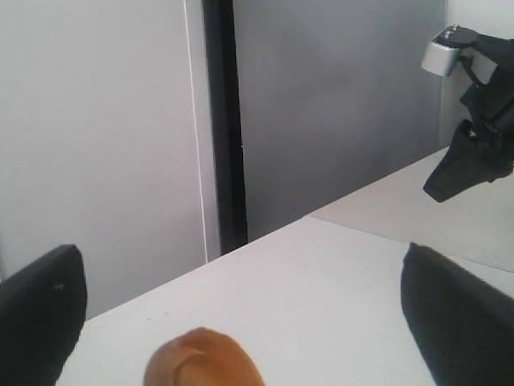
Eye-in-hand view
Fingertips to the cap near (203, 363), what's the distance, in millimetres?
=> roughly 27 mm
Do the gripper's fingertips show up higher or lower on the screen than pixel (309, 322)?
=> higher
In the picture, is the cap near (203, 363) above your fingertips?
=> no
